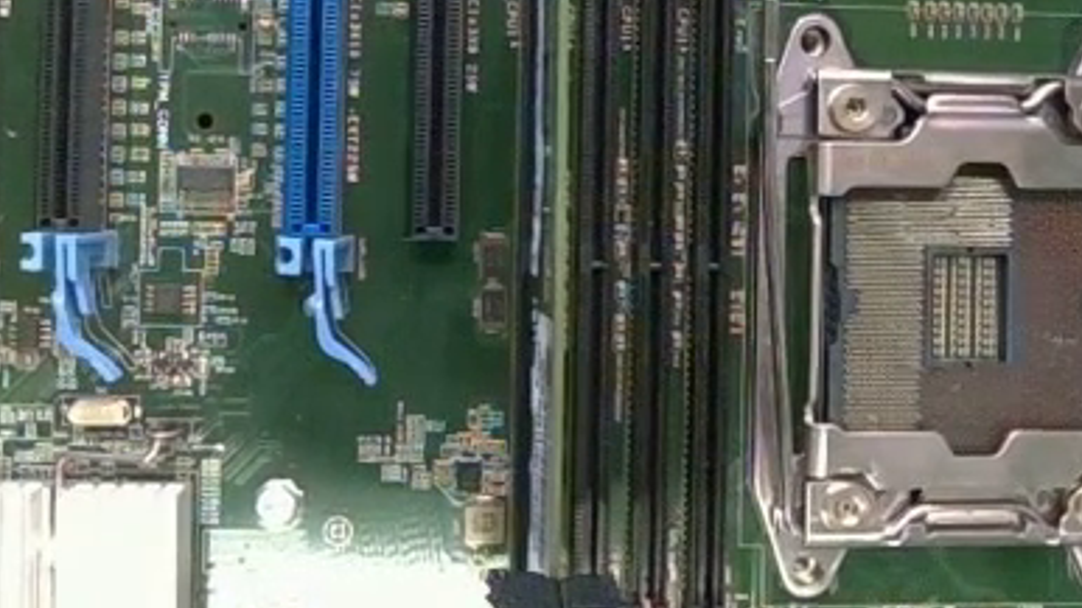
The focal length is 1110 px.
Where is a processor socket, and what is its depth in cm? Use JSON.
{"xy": [974, 298], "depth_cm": 19.7}
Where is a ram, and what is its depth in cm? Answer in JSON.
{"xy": [559, 219], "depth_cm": 19.3}
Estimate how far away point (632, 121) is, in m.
0.195
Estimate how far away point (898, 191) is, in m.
0.195
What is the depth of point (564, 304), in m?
0.193
